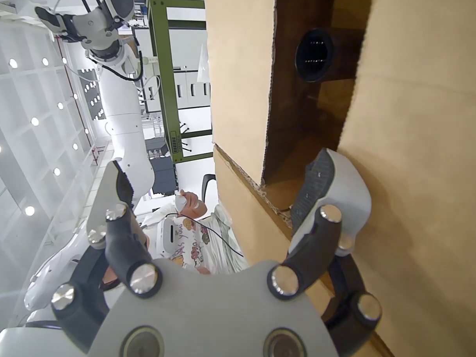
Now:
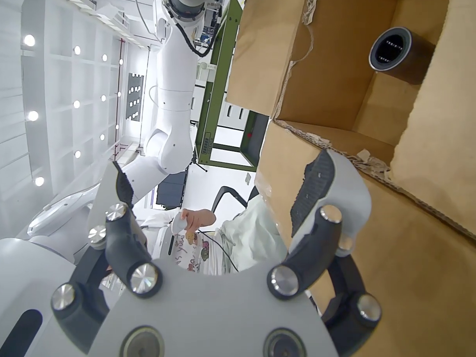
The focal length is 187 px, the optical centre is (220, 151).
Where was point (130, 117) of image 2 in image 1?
[97, 117]
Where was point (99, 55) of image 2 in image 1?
[39, 61]
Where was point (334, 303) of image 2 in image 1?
on the gripper
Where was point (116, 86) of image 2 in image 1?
[69, 89]
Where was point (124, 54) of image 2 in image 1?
[65, 51]
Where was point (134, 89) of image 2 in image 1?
[89, 86]
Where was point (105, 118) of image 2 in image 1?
[70, 126]
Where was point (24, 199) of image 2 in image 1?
[22, 232]
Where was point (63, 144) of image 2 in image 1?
[38, 166]
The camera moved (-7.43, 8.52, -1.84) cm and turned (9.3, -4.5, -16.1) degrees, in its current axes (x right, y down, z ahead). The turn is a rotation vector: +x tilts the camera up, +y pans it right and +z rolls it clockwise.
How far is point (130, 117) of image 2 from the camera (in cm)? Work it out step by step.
In image 1: (97, 117)
Lens distortion: small
Corrected for the turn = (97, 117) rotated by (-9.3, 4.5, 16.1) degrees = (129, 120)
Disparity in y = 120 - 117 = 3 px, too small to triangulate
Depth ≈ 676.8 cm
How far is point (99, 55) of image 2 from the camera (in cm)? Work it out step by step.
In image 1: (39, 61)
Lens distortion: too large to triangulate
Depth ≈ 540.1 cm
